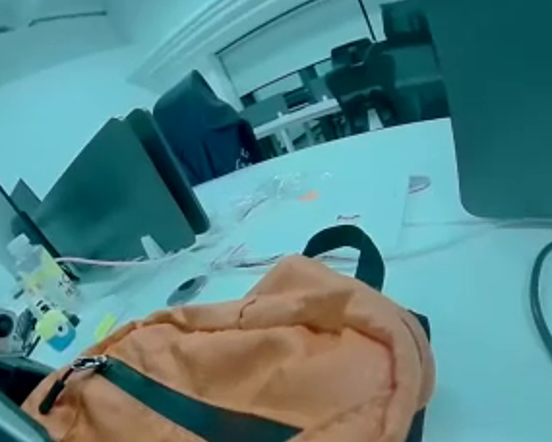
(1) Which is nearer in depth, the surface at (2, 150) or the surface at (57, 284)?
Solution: The surface at (57, 284)
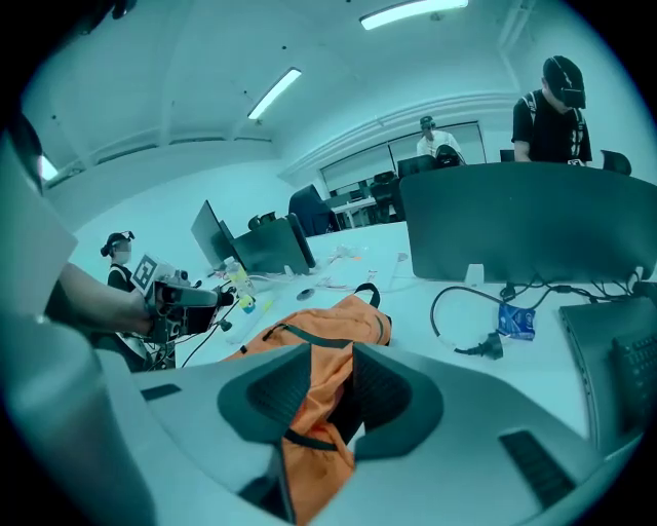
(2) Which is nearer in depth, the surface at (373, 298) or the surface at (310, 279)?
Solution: The surface at (373, 298)
